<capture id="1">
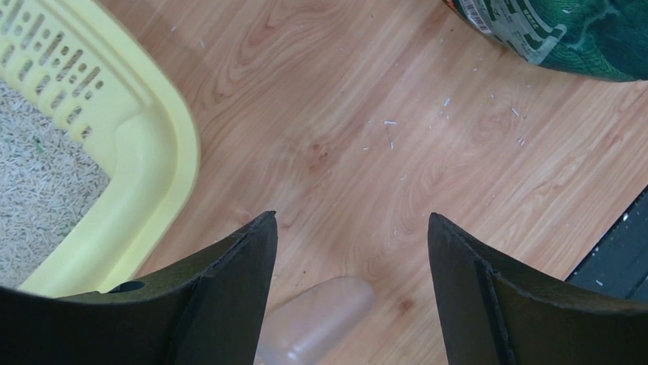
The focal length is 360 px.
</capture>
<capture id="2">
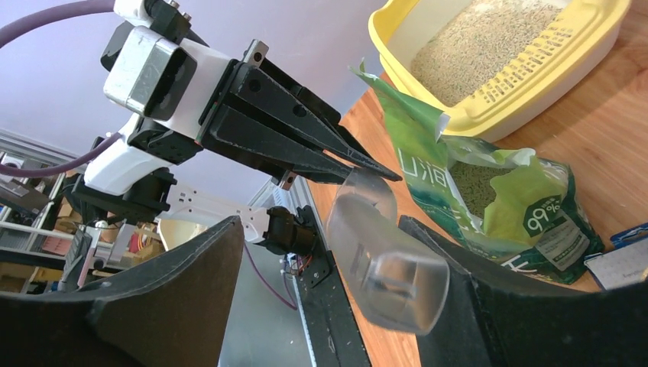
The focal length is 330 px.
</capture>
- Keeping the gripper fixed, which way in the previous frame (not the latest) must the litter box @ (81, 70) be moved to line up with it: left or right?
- Right.
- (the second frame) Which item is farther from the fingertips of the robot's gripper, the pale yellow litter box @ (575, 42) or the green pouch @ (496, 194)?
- The pale yellow litter box.
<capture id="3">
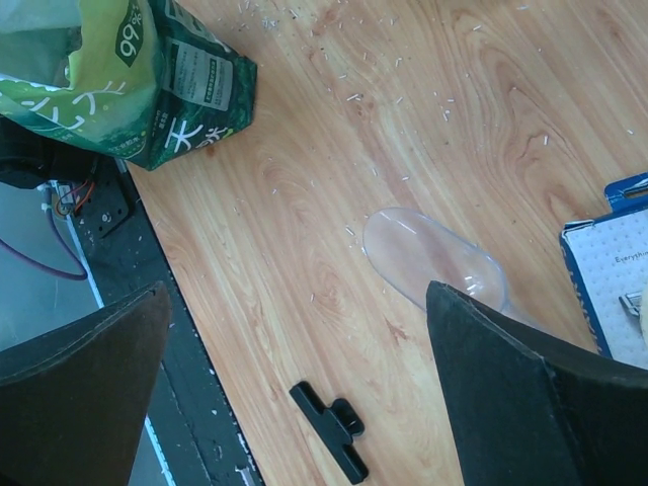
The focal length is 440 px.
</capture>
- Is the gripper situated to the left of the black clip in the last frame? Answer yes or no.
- Yes.
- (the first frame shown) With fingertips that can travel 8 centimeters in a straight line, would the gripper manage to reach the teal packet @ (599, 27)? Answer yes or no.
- No.
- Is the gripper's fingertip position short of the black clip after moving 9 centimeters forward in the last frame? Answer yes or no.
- No.
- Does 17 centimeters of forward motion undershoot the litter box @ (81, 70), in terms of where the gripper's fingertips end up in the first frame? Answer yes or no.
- No.
